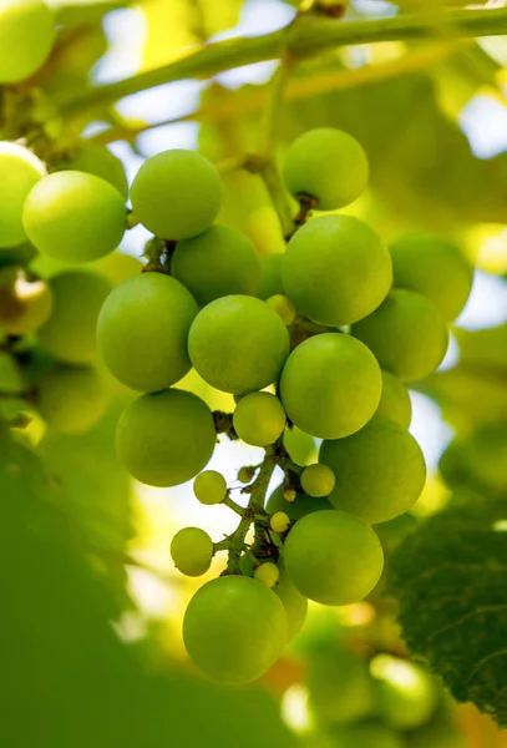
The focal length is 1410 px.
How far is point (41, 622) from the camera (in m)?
0.136
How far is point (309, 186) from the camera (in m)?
0.254
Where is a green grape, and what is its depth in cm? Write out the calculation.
Pixel: (147, 330)
Opposite edges: (141, 390), (153, 273)
Span in pixels = √((153 - 141)² + (390 - 273)²) = 118 px
Real span ≈ 1.8 cm
Depth = focal length · real span / span in pixels = 1410 · 1.8 / 118 = 21.5 cm
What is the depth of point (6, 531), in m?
0.140
